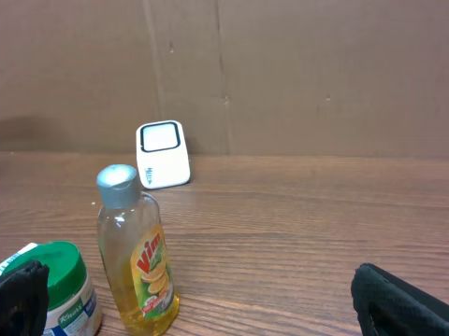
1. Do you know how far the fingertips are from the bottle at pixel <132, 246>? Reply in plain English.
About 6.2 inches straight-line.
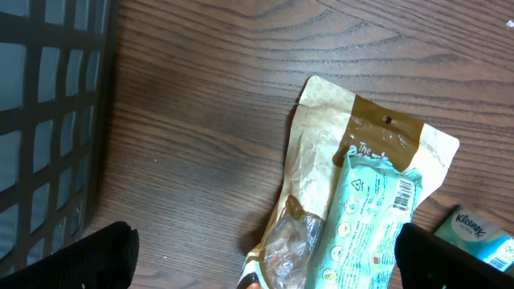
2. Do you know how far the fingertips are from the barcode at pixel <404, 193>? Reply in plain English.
About 6.6 inches straight-line.
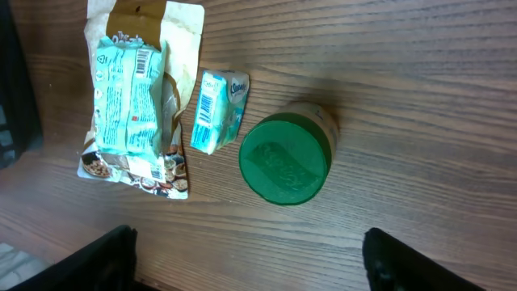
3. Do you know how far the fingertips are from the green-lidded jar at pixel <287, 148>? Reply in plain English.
About 3.7 inches straight-line.
